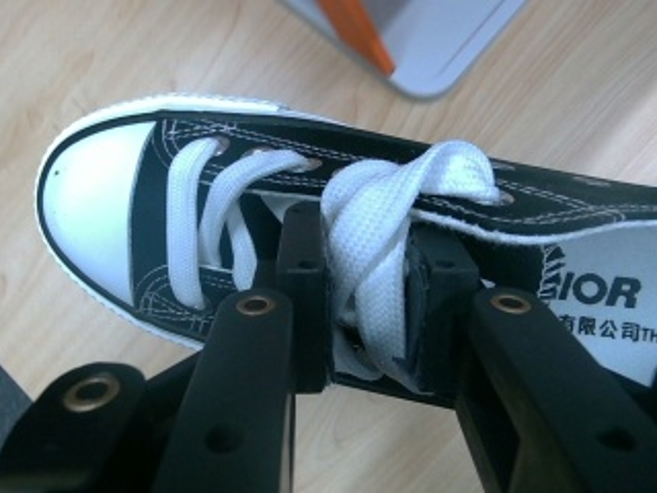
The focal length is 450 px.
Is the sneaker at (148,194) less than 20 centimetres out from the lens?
yep
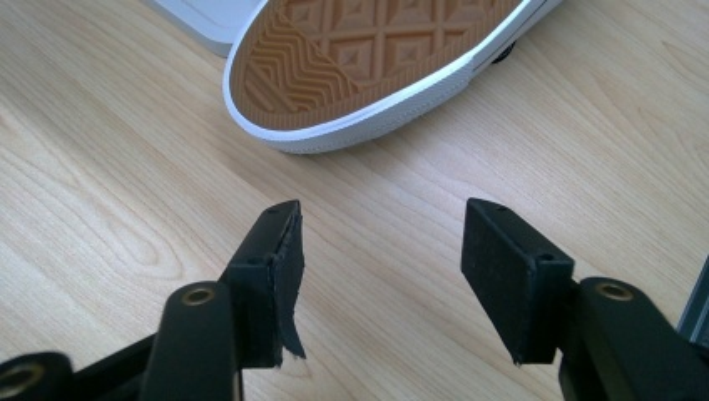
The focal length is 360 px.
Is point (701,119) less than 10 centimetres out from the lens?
nope
